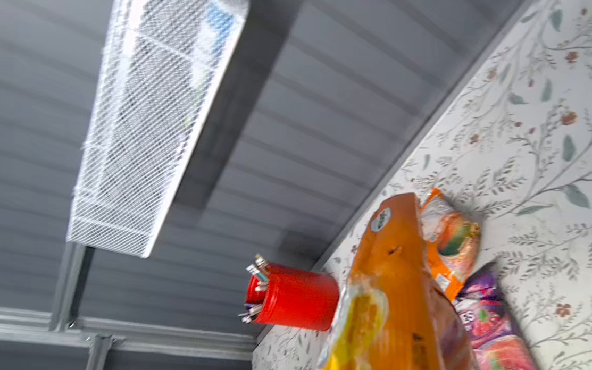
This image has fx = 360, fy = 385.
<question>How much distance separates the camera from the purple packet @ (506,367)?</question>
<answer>34.1 centimetres</answer>
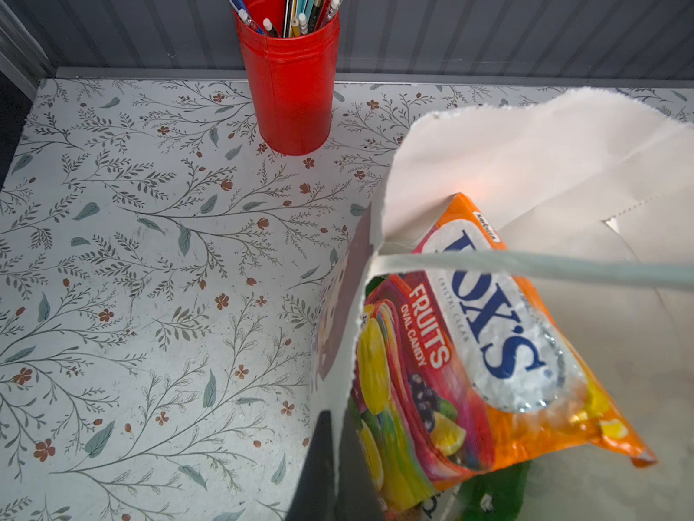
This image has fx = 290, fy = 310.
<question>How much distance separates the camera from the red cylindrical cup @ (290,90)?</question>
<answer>32.3 centimetres</answer>
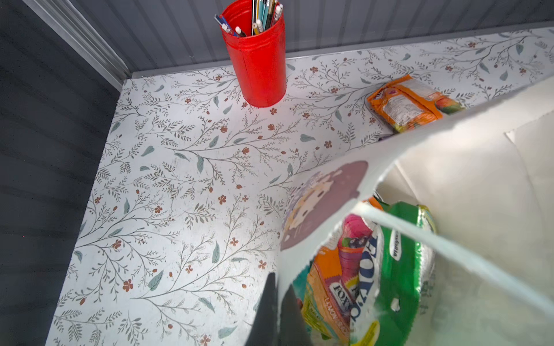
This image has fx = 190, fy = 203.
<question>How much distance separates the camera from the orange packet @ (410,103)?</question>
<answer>36.6 centimetres</answer>
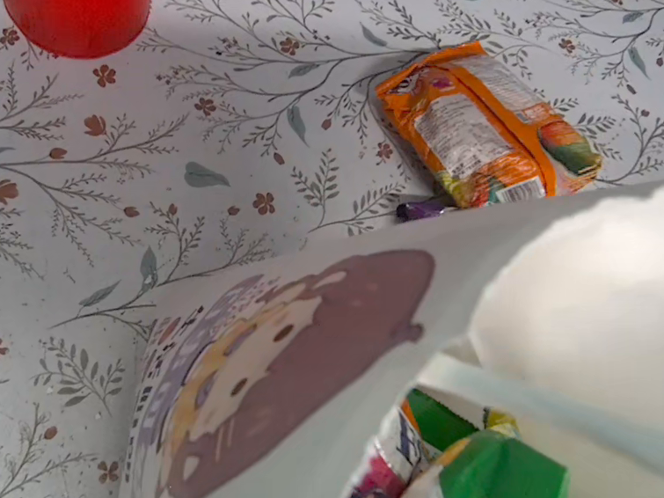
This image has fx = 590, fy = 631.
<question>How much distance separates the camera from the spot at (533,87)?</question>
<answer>54.8 centimetres</answer>
